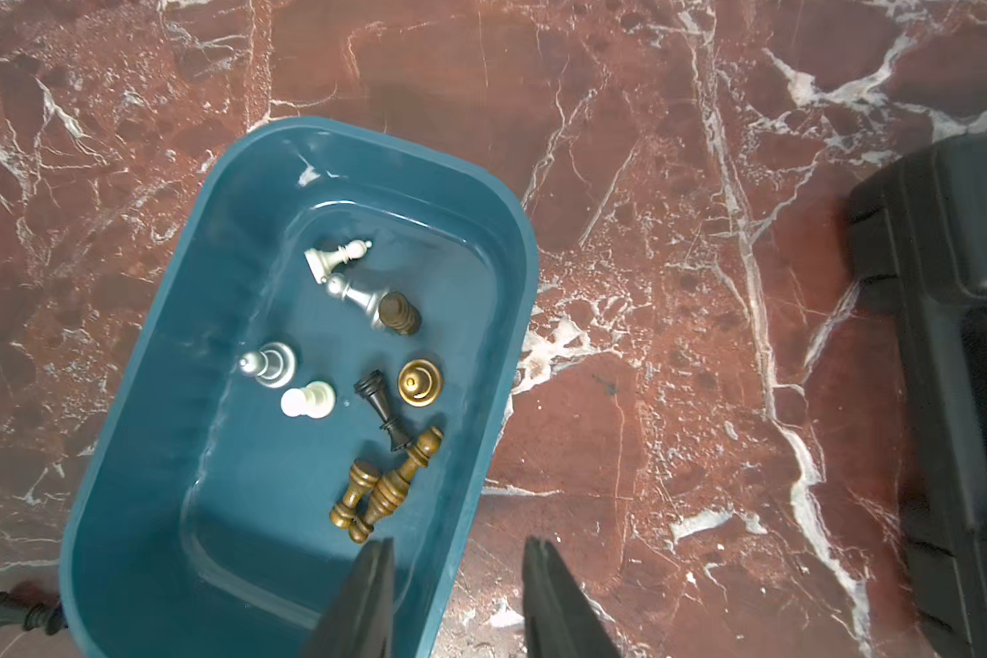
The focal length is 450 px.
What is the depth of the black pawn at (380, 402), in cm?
23.3
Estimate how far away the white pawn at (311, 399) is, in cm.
24.2
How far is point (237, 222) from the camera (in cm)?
23.4
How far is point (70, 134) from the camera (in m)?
0.296
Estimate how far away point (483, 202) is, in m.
0.219
